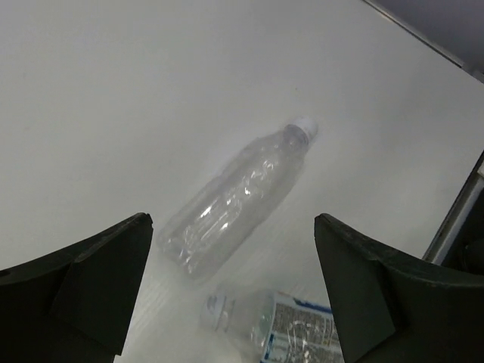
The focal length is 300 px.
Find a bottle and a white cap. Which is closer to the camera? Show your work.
Bottle: pixel (206, 232), depth: about 31.7 cm
White cap: pixel (212, 308), depth: about 26.2 cm
Compare the depths: 26.2 < 31.7
Closer: white cap
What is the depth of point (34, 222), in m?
0.310
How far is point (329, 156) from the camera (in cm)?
36.1
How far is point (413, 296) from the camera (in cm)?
6.4
